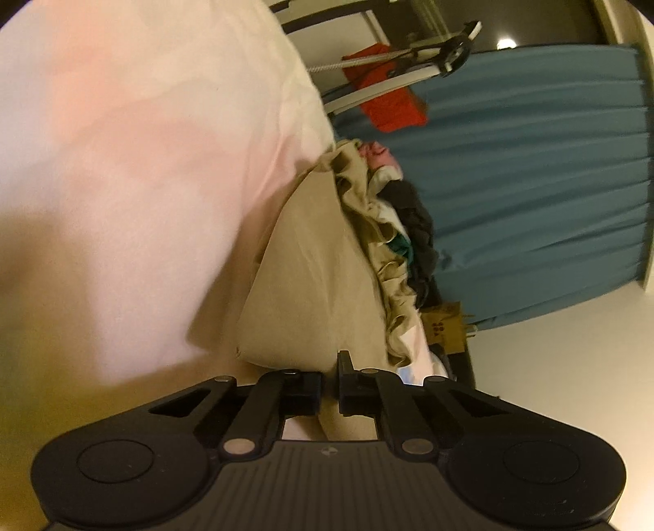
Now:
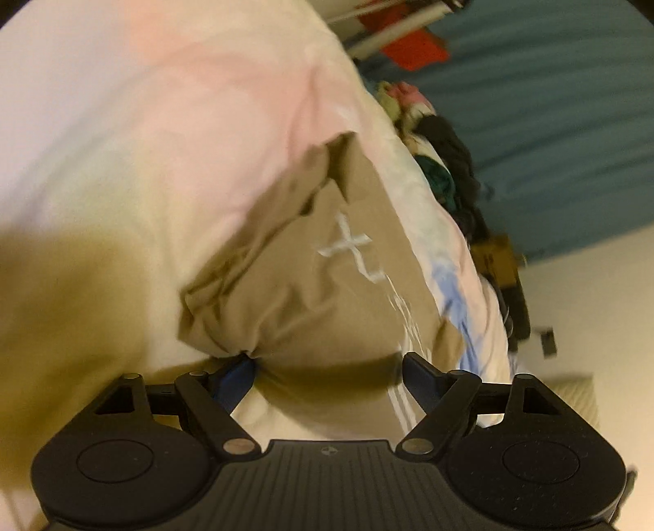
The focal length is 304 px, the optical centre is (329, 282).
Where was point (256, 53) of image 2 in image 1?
[216, 119]
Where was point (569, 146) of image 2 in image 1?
[533, 218]
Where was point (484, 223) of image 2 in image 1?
[436, 291]
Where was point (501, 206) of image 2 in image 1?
[456, 275]
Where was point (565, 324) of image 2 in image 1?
[513, 392]
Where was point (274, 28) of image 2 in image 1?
[249, 77]
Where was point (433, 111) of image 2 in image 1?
[401, 175]
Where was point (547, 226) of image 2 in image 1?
[501, 296]
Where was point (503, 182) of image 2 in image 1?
[461, 251]
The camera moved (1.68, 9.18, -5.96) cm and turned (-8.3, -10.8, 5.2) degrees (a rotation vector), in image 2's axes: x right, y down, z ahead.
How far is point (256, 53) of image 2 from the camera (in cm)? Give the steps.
Match in image 1: (216, 119)
Lens distortion: too large to triangulate
Depth: about 21.2 cm
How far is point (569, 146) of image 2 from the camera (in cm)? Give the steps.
Match in image 1: (533, 218)
Lens distortion: too large to triangulate
Depth: about 112.4 cm
